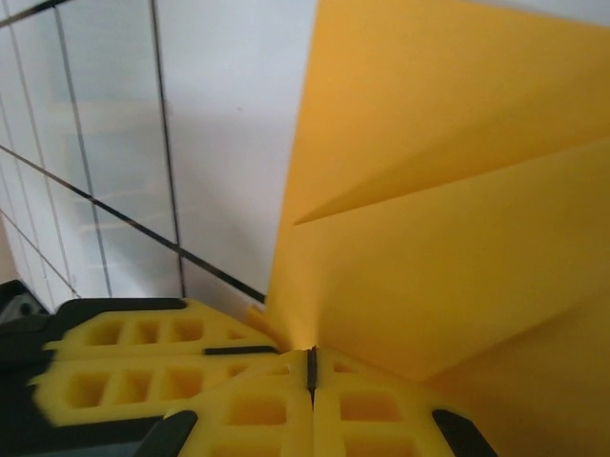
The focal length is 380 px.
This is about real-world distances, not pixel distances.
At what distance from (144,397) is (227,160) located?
7.2 cm

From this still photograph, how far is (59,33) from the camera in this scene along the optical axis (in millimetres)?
189

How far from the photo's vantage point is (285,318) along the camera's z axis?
0.113 m

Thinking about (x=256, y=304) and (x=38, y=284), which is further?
(x=38, y=284)

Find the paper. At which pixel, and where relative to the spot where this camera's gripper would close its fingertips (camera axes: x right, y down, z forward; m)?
(448,190), offset (0.024, -0.042, -0.024)

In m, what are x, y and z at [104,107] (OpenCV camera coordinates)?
(-0.092, -0.058, 0.172)

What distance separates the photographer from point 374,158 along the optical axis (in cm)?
7.9

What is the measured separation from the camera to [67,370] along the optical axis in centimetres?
10.0

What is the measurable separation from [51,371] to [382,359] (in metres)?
0.087

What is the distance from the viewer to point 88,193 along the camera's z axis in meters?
0.222

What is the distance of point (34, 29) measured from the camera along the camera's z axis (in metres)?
0.214

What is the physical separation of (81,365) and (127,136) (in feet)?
0.328

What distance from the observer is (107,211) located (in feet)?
0.674

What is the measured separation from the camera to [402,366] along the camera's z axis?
86 millimetres

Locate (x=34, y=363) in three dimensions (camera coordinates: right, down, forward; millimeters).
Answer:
(-74, 36, 102)

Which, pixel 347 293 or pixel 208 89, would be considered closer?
pixel 347 293

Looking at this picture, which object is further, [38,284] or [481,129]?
[38,284]
